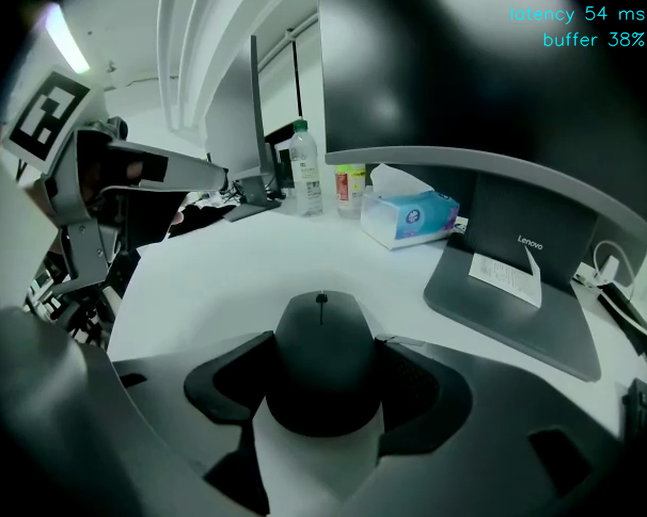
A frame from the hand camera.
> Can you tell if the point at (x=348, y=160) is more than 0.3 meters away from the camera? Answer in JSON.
{"estimate": false}
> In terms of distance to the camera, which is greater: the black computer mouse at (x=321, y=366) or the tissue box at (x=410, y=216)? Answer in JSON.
{"estimate": "tissue box"}
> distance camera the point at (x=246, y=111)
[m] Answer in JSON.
{"estimate_m": 0.243}
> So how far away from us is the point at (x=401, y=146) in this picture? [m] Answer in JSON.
{"estimate_m": 0.127}
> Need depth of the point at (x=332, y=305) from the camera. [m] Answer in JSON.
{"estimate_m": 0.117}
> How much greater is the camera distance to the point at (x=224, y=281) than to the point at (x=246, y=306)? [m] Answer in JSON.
{"estimate_m": 0.038}
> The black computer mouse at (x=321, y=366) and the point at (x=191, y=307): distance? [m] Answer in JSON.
{"estimate_m": 0.164}
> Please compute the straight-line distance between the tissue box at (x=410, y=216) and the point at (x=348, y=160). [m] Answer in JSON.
{"estimate_m": 0.104}
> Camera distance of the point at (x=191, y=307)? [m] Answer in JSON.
{"estimate_m": 0.150}
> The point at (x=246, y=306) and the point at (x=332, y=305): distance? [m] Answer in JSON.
{"estimate_m": 0.091}
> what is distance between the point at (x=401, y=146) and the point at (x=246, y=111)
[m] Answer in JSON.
{"estimate_m": 0.328}
